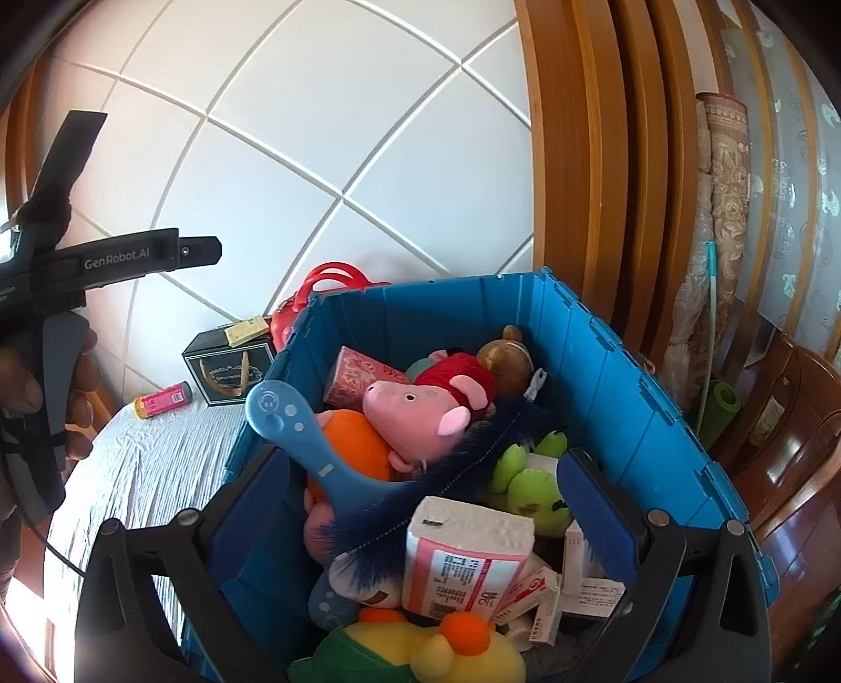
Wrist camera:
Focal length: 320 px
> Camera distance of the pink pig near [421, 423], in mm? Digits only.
322
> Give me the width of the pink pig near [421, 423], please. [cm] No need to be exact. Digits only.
9
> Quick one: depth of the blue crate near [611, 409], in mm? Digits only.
320
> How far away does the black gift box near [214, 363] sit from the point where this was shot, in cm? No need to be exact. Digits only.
70
